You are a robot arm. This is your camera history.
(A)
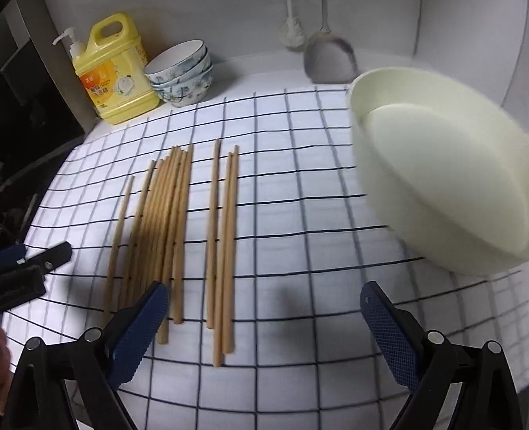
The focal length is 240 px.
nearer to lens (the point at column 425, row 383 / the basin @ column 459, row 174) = point at column 425, row 383
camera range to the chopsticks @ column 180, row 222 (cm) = 25
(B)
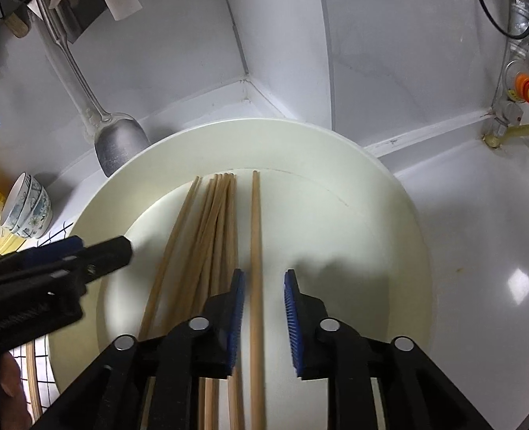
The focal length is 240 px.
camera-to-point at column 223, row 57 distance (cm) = 33
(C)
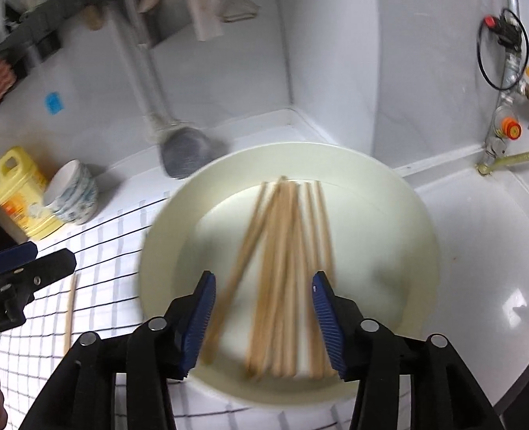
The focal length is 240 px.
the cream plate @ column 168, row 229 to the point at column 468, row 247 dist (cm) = 39
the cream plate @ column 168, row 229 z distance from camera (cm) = 26
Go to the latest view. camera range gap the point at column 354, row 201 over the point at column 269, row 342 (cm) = 9
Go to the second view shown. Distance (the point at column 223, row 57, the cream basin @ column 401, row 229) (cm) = 37
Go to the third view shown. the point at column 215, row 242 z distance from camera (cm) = 28
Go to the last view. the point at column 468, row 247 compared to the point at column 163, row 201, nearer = point at column 468, row 247
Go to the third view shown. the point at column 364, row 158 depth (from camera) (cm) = 26
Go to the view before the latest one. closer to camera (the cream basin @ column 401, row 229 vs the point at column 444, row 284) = cream basin @ column 401, row 229
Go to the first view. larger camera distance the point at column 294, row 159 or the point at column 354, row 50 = point at column 354, row 50
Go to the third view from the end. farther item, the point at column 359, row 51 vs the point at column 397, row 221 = point at column 359, row 51
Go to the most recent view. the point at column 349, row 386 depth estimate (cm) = 14
